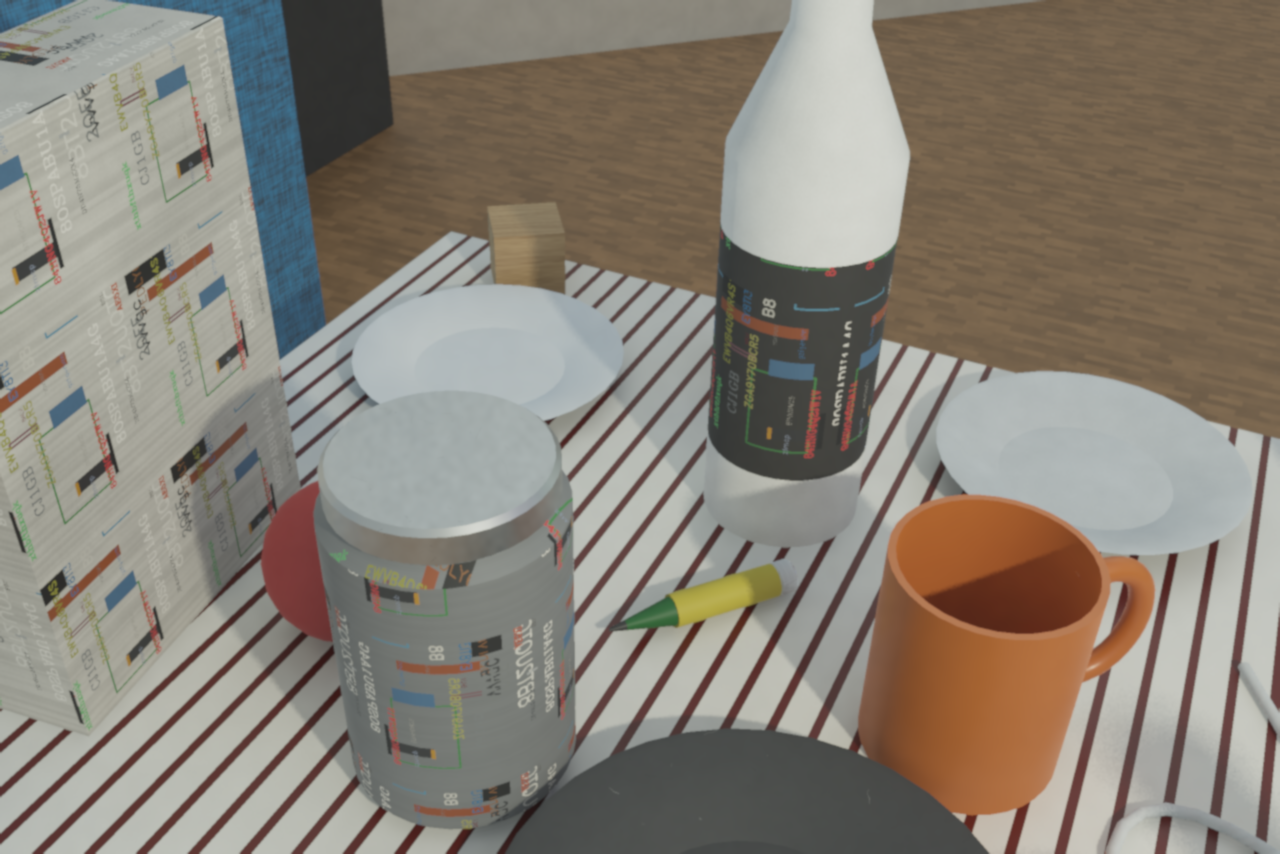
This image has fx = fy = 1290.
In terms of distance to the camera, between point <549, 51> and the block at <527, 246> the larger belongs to point <549, 51>.
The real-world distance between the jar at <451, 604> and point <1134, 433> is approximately 426 millimeters.
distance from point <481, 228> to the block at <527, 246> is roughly 1752 millimeters
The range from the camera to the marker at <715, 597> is 565 millimeters.
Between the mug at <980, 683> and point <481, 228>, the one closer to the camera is the mug at <980, 683>.
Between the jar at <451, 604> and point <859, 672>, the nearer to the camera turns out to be the jar at <451, 604>.
